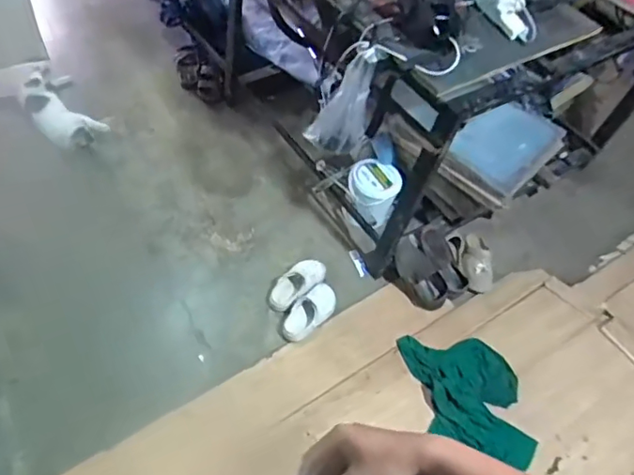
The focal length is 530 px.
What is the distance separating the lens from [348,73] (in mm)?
1387

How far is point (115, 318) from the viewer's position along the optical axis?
1.877 metres

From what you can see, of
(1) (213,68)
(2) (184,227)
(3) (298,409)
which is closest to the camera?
(3) (298,409)

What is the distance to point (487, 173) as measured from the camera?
7.101ft

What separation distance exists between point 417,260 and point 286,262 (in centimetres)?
47.7

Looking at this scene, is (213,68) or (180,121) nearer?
(180,121)

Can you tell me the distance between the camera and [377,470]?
20.87 inches

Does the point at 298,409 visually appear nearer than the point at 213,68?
Yes

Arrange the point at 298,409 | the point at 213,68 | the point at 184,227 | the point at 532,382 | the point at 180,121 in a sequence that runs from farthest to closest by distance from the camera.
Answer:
the point at 213,68 → the point at 180,121 → the point at 184,227 → the point at 532,382 → the point at 298,409

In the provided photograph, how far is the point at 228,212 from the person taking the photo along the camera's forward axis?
81.65 inches

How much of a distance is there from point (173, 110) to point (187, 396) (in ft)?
4.527

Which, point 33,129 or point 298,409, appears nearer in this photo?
point 298,409

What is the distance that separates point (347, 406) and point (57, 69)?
200.3 centimetres

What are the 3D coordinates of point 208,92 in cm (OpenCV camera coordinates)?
(-52.7, -69.8, 255.1)

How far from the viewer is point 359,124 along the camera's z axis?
4.803 ft

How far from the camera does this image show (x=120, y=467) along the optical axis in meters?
1.497

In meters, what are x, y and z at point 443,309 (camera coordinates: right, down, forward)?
(0.440, 0.255, 1.925)

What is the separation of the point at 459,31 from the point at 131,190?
1386mm

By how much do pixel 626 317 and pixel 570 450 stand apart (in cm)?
65.6

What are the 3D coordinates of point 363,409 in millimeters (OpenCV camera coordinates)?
(143, 555, 1718)

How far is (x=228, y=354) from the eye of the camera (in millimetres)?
1734

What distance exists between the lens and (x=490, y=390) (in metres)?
1.763

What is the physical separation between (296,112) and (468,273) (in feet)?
3.708
